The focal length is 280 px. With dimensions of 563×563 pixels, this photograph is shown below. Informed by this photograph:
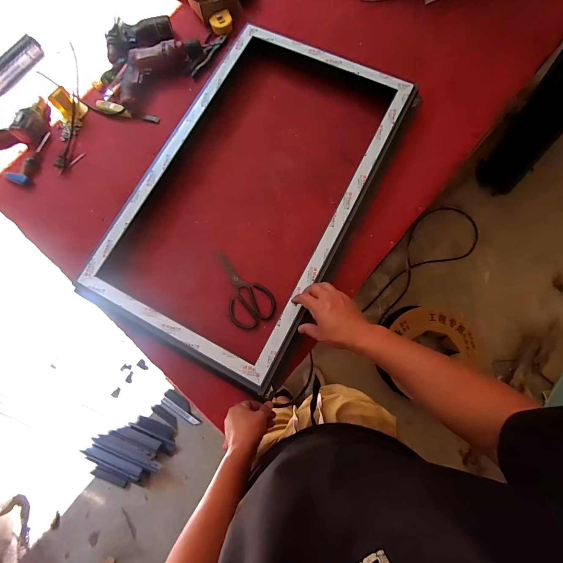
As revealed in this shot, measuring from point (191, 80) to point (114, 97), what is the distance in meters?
0.241

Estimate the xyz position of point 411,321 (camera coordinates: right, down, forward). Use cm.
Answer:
(63.5, 19.8, 136.2)

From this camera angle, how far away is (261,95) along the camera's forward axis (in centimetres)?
79.7

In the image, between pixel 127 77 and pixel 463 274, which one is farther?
pixel 463 274

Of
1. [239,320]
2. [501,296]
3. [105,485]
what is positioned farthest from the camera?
[501,296]

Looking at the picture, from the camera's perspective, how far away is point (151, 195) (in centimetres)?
72.6

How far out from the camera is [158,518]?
133.8 centimetres

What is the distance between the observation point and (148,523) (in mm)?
1340

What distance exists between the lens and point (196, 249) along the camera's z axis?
0.762 m

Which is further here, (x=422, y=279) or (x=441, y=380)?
(x=422, y=279)

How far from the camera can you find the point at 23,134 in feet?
2.669

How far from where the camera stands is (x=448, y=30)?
920 mm

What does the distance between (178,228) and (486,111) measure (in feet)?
3.084

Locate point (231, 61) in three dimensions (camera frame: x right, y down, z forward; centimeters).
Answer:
(-14.5, -64.0, 81.0)

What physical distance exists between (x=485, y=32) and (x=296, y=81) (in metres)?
0.678

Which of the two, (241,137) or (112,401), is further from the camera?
(112,401)

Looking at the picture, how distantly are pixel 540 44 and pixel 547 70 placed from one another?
362mm

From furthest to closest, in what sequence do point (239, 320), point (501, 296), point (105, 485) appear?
point (501, 296) > point (105, 485) > point (239, 320)

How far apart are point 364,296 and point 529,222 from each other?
1.094 meters

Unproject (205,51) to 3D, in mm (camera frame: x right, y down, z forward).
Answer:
(-241, -728, 879)

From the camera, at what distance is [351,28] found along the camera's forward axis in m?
0.959

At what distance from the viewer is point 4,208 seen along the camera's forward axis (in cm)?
80.6

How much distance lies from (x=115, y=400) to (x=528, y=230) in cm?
252.0
